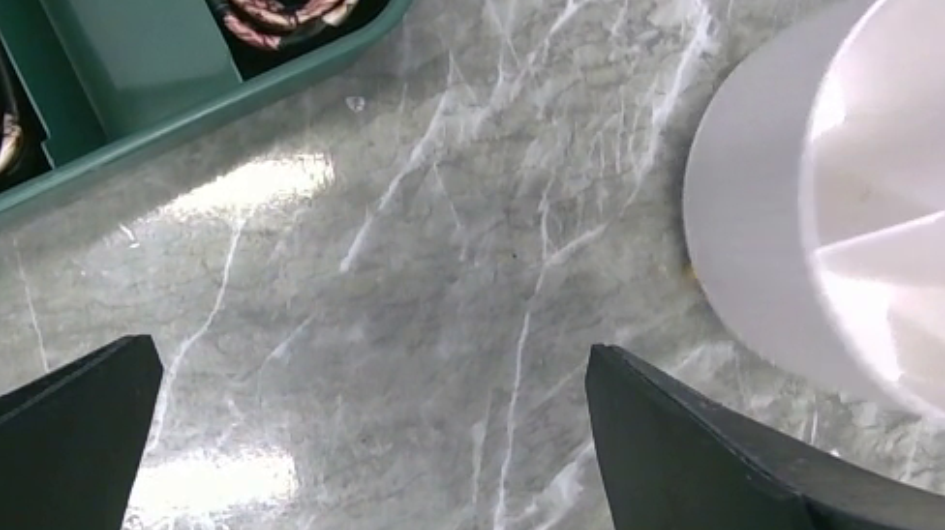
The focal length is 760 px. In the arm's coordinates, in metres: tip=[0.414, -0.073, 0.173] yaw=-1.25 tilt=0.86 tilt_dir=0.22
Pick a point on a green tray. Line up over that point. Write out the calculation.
Green tray: at (128, 70)
Spot straight below the gripper: (346, 302)
Offset right in the picture ≈ -0.084 m
Offset up in the picture ≈ 0.089 m
Picture right, in the arm's axes = (cos(yaw), sin(yaw)) = (cos(-1.25), sin(-1.25)) = (0.315, -0.949)
Picture up, in the arm's axes = (-sin(yaw), cos(yaw)) = (0.949, 0.315)
Move = offset right × picture right + offset up × picture up = -0.084 × (0.315, -0.949) + 0.089 × (0.949, 0.315) = (0.058, 0.108) m
Target = tip + move = (0.414, -0.073) + (0.058, 0.108) = (0.472, 0.035) m
Distance to move = √(0.058² + 0.108²) = 0.123 m
Lined up already (within 0.02 m)? 0.123 ≥ 0.02, so no
